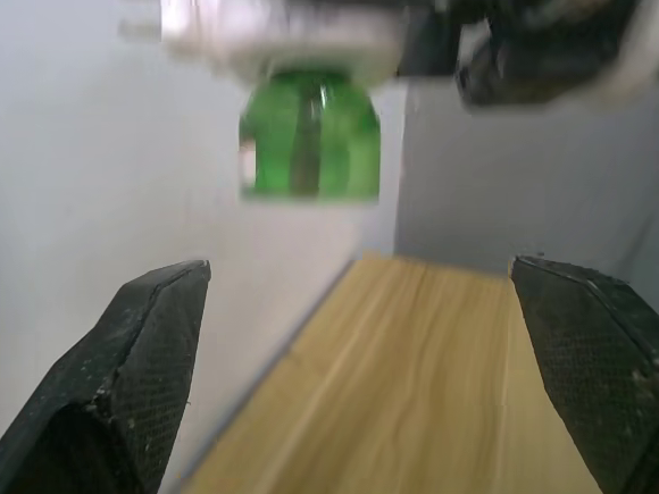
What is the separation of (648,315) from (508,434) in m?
0.311

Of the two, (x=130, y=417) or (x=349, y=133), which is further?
(x=349, y=133)

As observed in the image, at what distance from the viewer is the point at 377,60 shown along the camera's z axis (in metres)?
0.106

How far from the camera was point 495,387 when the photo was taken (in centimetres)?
38.1

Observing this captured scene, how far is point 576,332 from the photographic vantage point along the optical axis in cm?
7.8

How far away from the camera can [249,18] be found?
0.291ft

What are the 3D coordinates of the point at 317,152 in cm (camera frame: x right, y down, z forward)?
(-0.3, -2.2, 10.6)

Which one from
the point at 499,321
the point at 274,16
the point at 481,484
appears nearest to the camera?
the point at 274,16

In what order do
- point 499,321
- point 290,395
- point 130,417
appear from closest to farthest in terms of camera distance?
point 130,417 → point 290,395 → point 499,321

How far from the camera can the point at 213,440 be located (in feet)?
1.059

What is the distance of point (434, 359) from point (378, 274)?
16.1 centimetres

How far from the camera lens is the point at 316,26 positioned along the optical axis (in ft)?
0.301

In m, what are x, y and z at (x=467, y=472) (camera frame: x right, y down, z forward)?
(0.095, 0.155, 0.308)

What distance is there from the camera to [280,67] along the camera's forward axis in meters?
0.102

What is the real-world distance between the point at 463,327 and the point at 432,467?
17.5 centimetres

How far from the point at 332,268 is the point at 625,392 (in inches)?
16.88

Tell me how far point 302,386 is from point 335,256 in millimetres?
163

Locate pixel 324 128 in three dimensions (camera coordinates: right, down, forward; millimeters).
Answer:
(-1, -28, 105)

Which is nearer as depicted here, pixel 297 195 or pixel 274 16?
pixel 274 16

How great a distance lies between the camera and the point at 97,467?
0.061m

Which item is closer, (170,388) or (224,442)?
(170,388)

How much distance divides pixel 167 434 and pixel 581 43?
118 mm

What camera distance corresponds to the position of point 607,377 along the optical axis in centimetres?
7.0
